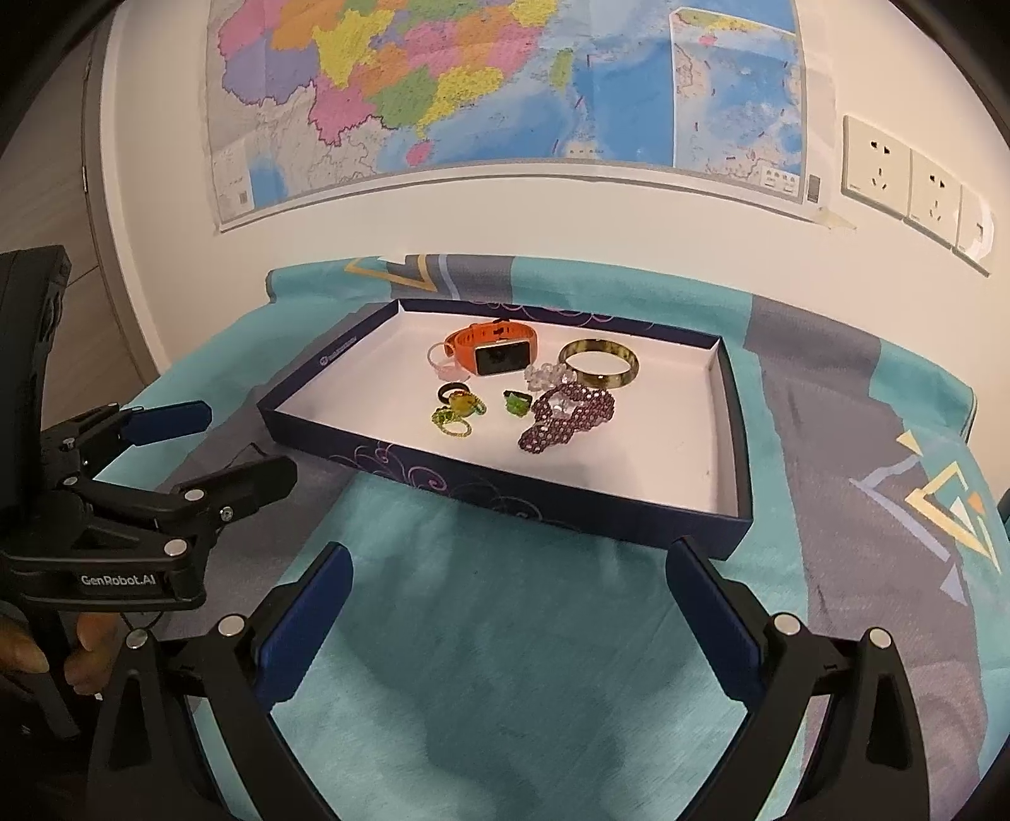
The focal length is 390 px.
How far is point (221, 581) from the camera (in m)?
0.157
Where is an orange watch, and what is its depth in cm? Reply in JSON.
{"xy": [503, 346], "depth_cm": 27.5}
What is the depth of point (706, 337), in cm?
27.1
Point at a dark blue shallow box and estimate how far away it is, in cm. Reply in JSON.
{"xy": [506, 491], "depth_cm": 17.9}
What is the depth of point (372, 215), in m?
0.423
